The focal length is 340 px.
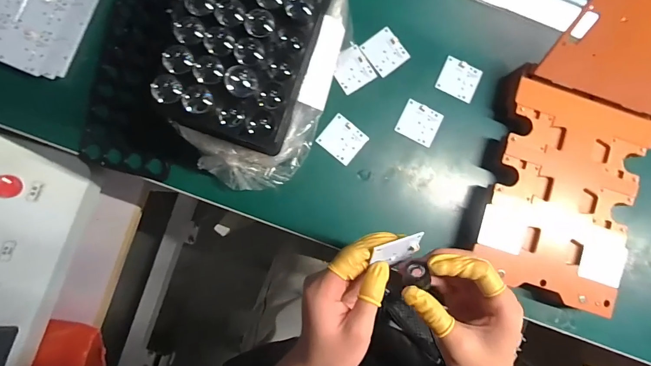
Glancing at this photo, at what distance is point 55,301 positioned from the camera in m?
0.53

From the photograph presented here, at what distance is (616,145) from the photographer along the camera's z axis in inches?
15.50

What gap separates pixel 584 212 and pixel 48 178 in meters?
0.69

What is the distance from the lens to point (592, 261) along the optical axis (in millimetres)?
383

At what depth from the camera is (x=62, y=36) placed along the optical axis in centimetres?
38.4

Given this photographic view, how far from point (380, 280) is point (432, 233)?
15.2cm

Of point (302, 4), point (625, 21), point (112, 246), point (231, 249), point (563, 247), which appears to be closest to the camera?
point (302, 4)

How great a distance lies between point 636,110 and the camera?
0.39m

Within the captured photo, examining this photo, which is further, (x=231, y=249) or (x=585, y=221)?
(x=231, y=249)

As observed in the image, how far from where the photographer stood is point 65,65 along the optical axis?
39.2 cm

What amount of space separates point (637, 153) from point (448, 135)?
0.21 metres

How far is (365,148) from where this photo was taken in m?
0.41

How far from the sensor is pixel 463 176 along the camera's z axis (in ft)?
1.37

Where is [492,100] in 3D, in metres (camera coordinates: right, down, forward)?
(0.207, -0.102, 0.427)

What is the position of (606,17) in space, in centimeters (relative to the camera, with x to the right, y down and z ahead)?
(26.9, -15.8, 33.0)

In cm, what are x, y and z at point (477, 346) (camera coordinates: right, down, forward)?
(11.9, 12.8, 27.0)

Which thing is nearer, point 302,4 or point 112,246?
point 302,4

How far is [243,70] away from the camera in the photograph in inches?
10.37

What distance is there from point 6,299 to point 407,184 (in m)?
0.57

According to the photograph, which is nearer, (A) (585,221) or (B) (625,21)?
(B) (625,21)

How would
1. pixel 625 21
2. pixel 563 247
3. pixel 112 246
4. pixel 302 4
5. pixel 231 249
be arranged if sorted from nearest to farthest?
pixel 302 4 < pixel 625 21 < pixel 563 247 < pixel 112 246 < pixel 231 249

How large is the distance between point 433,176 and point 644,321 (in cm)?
30.6

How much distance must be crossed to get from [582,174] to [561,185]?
28 millimetres
